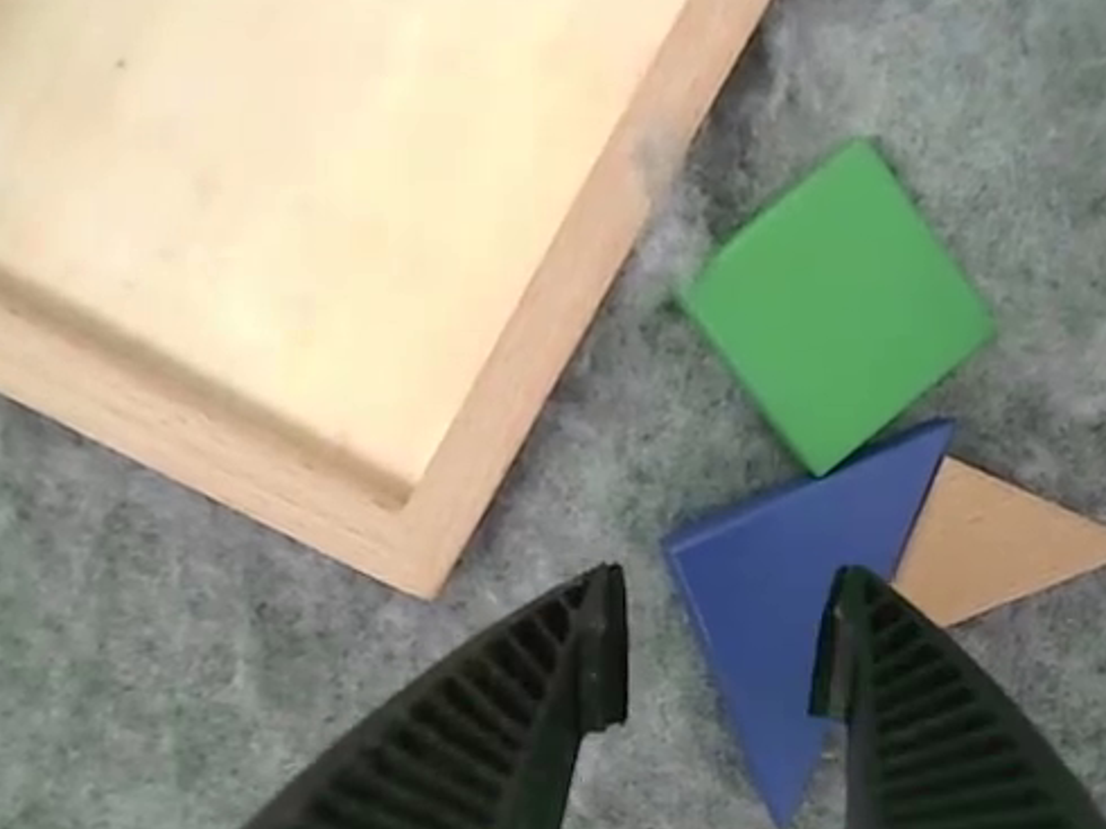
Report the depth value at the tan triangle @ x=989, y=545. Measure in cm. 15.6 centimetres.
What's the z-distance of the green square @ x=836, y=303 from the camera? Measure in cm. 15.1 centimetres.
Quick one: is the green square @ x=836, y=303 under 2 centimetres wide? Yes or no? No.
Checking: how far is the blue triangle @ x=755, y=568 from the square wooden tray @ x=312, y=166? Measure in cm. 8.7 centimetres.
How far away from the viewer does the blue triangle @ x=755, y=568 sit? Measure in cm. 15.3 centimetres.
